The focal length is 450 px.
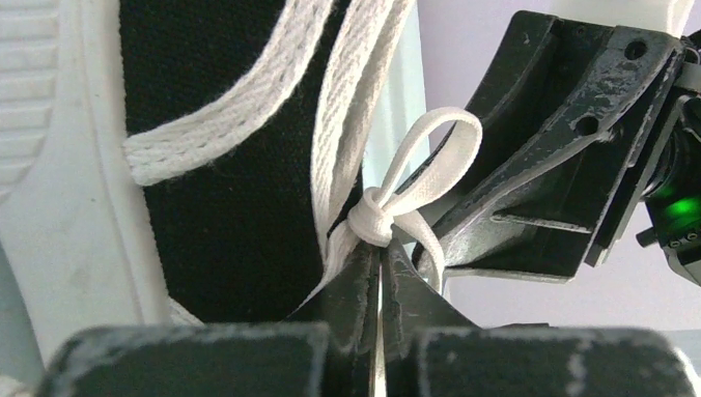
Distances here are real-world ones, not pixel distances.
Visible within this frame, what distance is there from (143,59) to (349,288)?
0.058 m

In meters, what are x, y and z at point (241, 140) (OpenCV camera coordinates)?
(-0.018, -0.010, 0.075)

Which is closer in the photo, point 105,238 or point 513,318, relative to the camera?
point 105,238

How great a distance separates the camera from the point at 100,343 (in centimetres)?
3.5

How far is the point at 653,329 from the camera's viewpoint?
2.279 feet

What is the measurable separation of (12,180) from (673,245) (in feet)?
0.958

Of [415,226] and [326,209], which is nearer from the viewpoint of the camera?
[326,209]

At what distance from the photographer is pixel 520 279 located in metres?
0.171

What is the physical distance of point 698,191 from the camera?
0.769 ft

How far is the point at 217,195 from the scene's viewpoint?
0.079m

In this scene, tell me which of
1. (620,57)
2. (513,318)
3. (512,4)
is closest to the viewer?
(620,57)

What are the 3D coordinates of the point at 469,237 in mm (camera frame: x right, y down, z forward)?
(42, 14, 153)

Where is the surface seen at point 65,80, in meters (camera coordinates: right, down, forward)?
(-0.045, -0.019, 0.074)

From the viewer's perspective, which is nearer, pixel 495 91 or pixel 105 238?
pixel 105 238

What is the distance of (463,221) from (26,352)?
11.9cm

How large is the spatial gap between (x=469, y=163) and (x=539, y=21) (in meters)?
0.102

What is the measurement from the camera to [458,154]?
0.396ft

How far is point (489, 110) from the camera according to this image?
0.178 metres

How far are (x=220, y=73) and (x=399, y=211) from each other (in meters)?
0.064

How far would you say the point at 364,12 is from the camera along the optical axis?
3.00 inches

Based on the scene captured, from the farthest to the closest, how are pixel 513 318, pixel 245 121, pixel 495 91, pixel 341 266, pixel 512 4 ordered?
pixel 513 318 → pixel 512 4 → pixel 495 91 → pixel 341 266 → pixel 245 121

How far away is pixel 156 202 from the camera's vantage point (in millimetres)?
79

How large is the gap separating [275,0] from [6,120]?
0.163 feet
